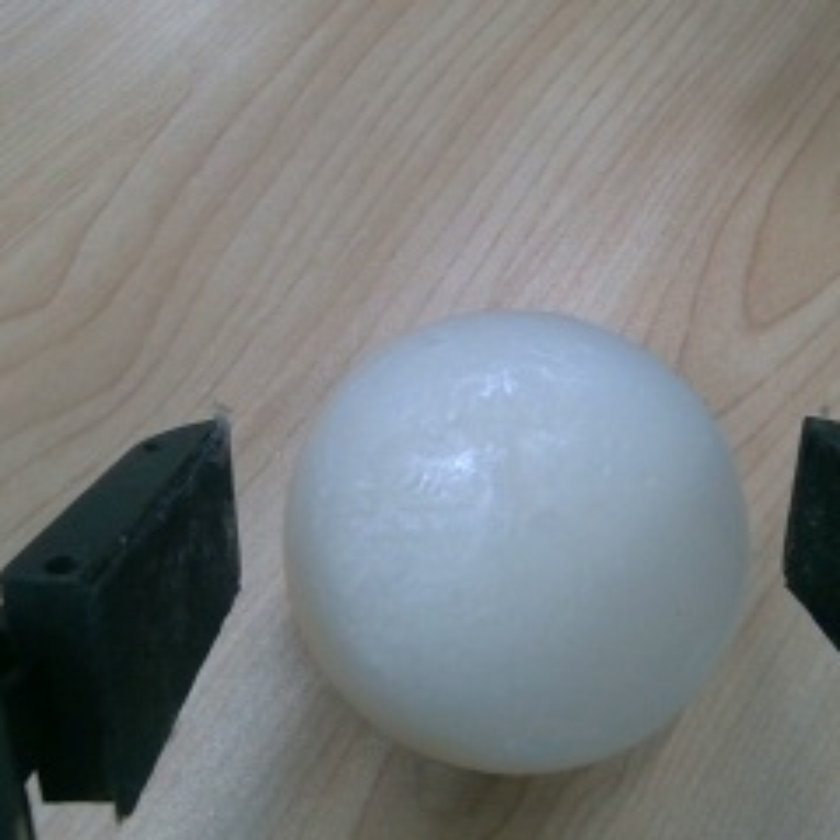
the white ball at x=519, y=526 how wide About 6.2 centimeters.
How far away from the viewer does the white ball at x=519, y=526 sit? About 9.9 centimeters.
